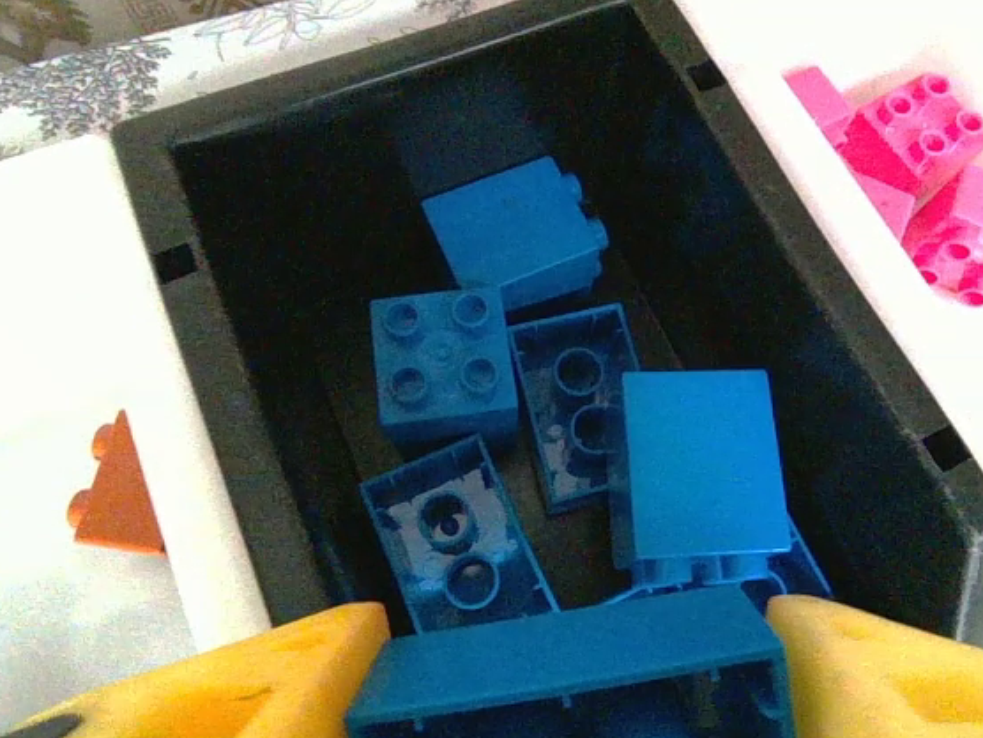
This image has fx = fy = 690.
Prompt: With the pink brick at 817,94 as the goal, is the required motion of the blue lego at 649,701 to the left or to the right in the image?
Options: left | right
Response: right

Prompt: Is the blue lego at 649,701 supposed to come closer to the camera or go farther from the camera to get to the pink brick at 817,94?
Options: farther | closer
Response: farther

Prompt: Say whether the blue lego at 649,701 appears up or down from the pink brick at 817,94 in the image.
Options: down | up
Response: down

